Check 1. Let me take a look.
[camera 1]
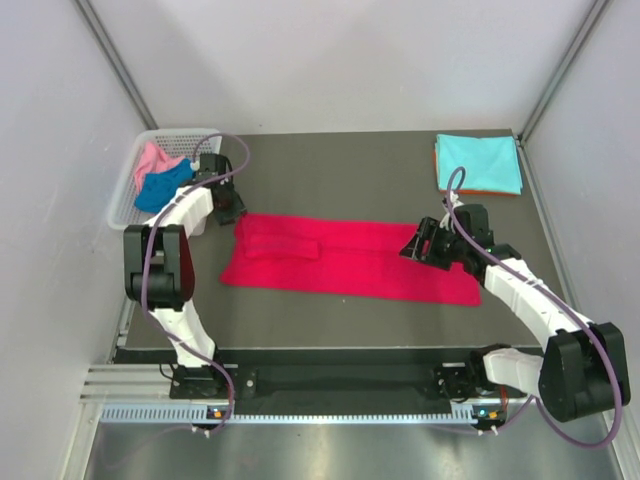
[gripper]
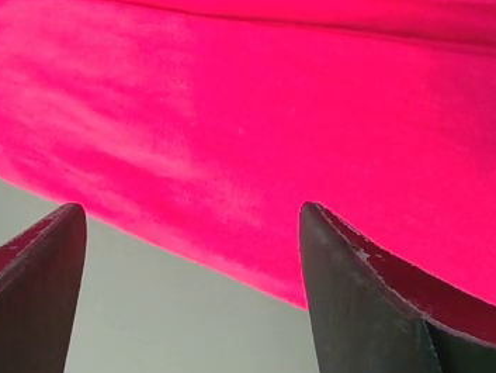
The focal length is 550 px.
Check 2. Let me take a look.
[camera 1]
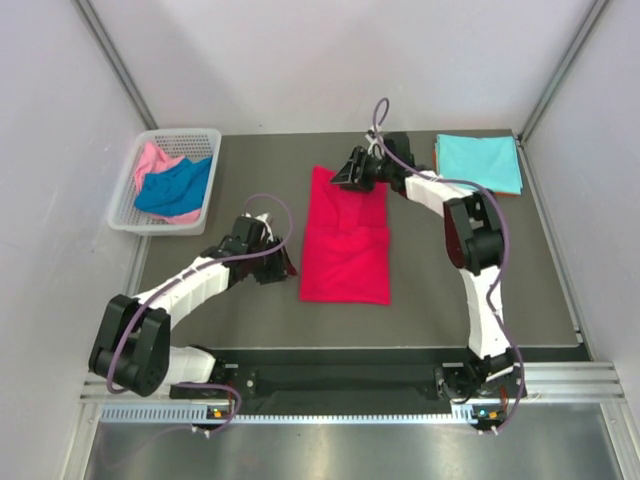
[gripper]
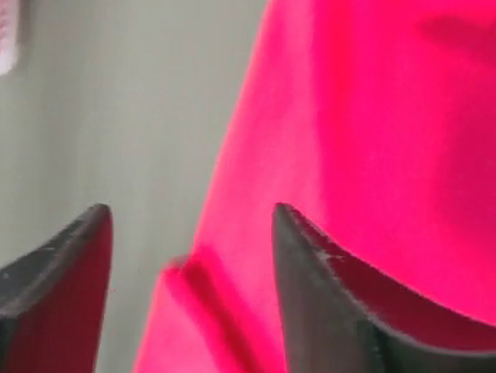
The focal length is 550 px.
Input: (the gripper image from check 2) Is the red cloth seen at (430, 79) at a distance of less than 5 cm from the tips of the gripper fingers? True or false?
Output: false
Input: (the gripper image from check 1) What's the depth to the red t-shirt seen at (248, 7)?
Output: 22.6 cm
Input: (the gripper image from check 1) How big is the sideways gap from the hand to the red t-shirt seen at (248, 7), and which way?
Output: right: 2.2 cm
